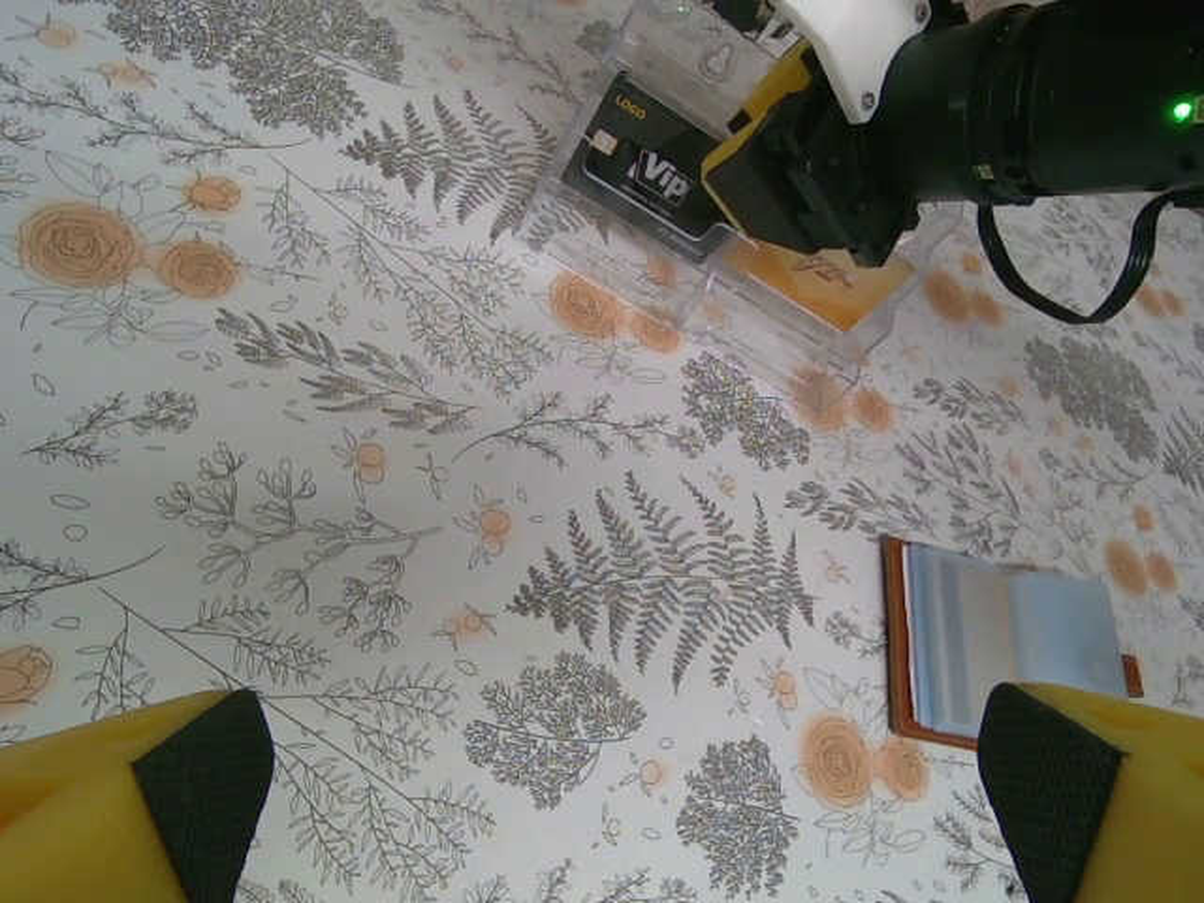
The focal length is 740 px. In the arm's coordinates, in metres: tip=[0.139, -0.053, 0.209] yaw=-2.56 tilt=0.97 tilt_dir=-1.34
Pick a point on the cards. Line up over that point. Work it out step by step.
Cards: at (649, 170)
Where the gripper would land: (372, 766)
Offset right in the picture ≈ 0.092 m
Offset up in the picture ≈ 0.269 m
Picture right, in the arm's axes = (cos(yaw), sin(yaw)) = (cos(-2.56), sin(-2.56)) = (-0.836, -0.549)
Picture up, in the arm's axes = (-sin(yaw), cos(yaw)) = (0.549, -0.836)
Move = offset right × picture right + offset up × picture up = 0.092 × (-0.836, -0.549) + 0.269 × (0.549, -0.836) = (0.071, -0.275) m
New position = tip + move = (0.139, -0.053) + (0.071, -0.275) = (0.210, -0.328) m
Distance to move = √(0.071² + (-0.275)²) = 0.284 m
Lined up before the move (within 0.02 m)? 0.284 ≥ 0.02, so no
